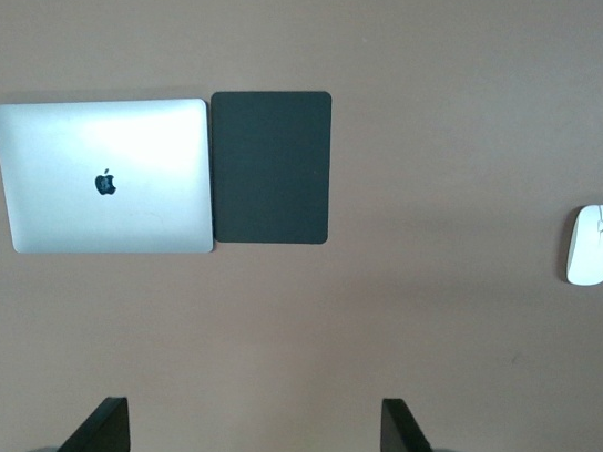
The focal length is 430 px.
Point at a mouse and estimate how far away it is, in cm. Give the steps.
Location: (593, 246)
Endpoints: (587, 285), (602, 205)
Apparent span = √((602 − 587)² + (285 − 205)²) = 81 px
Physical span ≈ 11.2 cm
Distance = focal length × physical span / apparent span = 430 × 11.2 / 81 = 59.5 cm
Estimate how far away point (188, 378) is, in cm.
67.8
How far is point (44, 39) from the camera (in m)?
0.576
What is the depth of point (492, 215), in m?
0.600
